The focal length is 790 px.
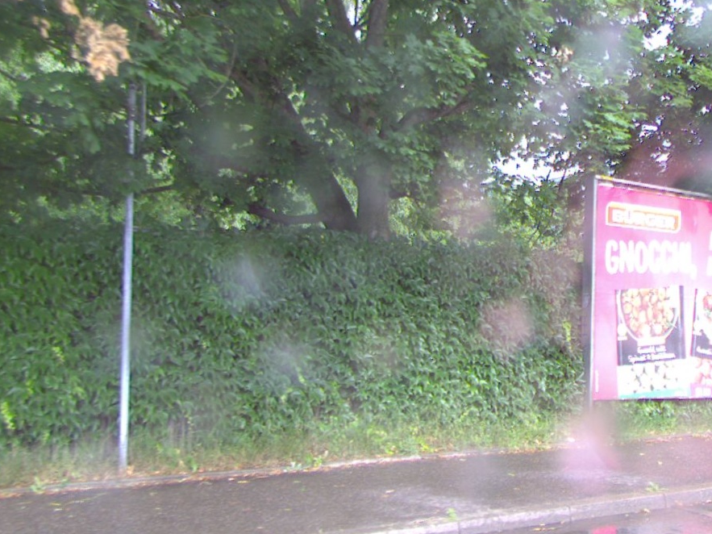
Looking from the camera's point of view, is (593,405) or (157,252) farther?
(593,405)

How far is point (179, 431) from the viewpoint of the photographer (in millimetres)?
7430

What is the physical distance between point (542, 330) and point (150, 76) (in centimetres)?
588

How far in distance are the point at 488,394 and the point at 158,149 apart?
4441 millimetres

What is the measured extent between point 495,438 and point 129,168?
4.51 m

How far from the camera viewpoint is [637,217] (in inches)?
394

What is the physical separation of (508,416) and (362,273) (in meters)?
2.28

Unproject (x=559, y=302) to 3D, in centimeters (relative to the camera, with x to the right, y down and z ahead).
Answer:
(250, 42, 958)

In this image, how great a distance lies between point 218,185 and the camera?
7.53 meters

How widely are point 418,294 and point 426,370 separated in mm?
813

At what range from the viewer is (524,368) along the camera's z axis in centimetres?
916

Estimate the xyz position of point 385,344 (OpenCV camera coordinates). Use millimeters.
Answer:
(328, 810, 8502)

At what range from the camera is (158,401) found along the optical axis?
24.4 ft

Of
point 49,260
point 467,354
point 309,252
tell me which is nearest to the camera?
point 49,260

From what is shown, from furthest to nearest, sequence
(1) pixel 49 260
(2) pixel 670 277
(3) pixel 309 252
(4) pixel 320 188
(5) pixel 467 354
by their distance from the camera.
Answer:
(2) pixel 670 277
(4) pixel 320 188
(5) pixel 467 354
(3) pixel 309 252
(1) pixel 49 260

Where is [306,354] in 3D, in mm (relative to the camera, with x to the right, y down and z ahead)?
(-487, 861, 8089)

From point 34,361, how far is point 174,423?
1352 mm

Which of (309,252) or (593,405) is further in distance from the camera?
(593,405)

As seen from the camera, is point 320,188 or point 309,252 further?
point 320,188

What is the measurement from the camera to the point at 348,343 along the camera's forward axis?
27.2 ft

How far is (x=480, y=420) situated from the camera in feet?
28.6

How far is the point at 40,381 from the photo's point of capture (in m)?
6.93

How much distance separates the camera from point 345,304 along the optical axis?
8.42 meters
